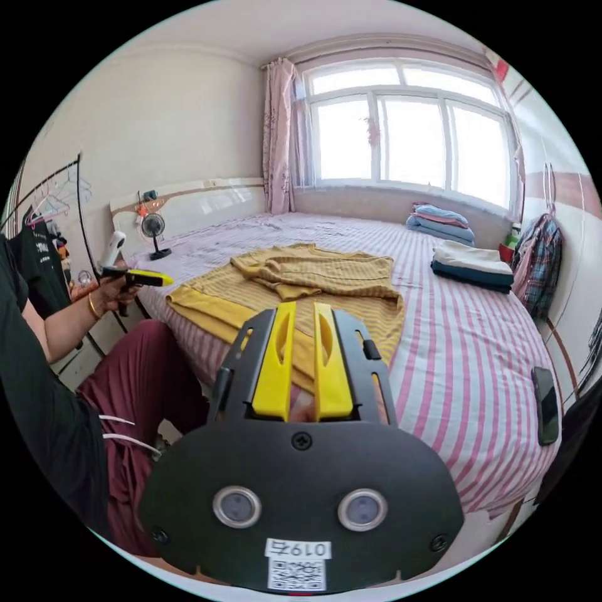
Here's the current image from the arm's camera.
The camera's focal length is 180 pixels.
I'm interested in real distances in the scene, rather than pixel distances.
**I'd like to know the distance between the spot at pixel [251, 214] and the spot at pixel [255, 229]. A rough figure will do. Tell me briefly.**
Somewhere around 1.0 metres.

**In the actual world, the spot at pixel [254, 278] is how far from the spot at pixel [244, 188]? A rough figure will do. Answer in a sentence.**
My estimate is 2.2 metres.

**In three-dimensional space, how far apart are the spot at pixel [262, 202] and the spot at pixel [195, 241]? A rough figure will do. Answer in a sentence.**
My estimate is 1.5 metres.

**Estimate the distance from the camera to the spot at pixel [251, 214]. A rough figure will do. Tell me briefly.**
Looks like 2.3 metres.

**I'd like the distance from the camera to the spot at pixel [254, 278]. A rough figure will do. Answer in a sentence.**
It's about 0.6 metres away.

